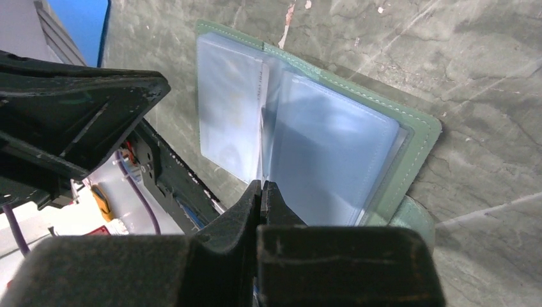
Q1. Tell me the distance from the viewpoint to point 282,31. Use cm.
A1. 14.7 cm

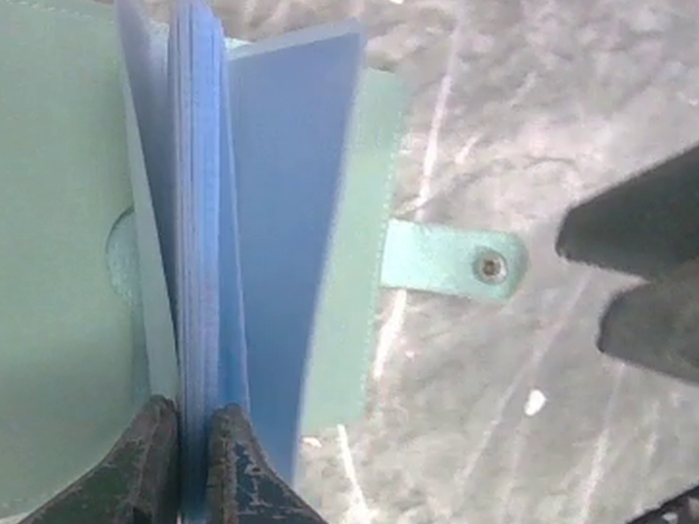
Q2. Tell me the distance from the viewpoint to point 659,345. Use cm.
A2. 16.6 cm

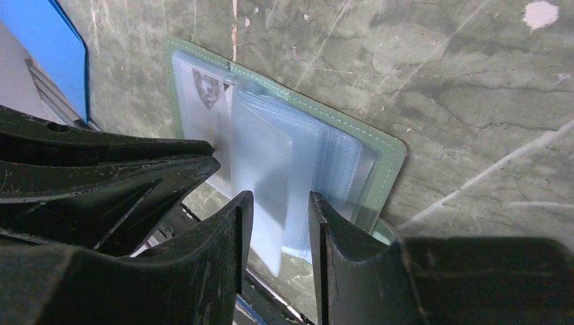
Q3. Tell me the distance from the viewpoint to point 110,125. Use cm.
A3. 35.0 cm

